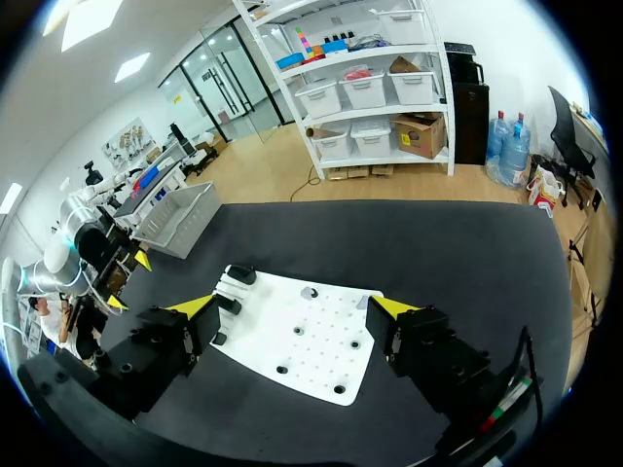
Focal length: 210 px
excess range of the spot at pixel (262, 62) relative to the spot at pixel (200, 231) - 2.07 m
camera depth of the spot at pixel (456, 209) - 0.28 m
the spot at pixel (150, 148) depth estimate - 3.59 m
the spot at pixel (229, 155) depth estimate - 3.50 m
